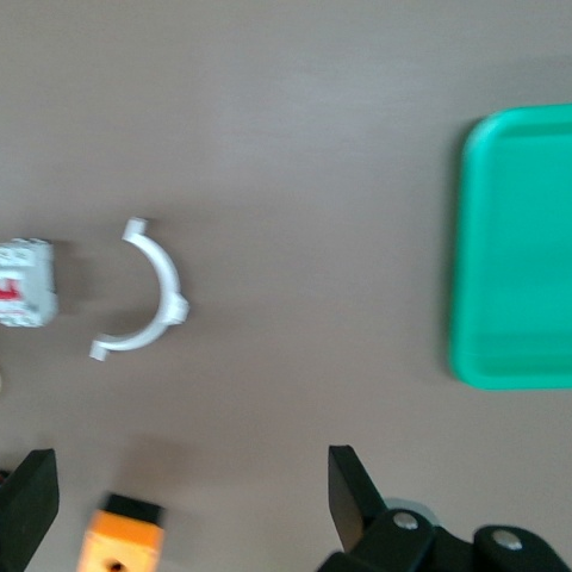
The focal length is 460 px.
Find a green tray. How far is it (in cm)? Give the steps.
Location: (526, 321)
Opposite edges: (526, 109), (526, 389)
Size in pixels = 389 - 109 = 280 px
Physical size: about 26.3 cm
Distance = focal length * physical size / size in pixels = 460 * 26.3 / 280 = 43.2 cm
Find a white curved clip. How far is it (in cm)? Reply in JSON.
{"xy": [174, 306], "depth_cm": 45.8}
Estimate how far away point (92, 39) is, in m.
0.416
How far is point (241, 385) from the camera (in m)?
0.499
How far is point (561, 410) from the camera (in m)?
0.487
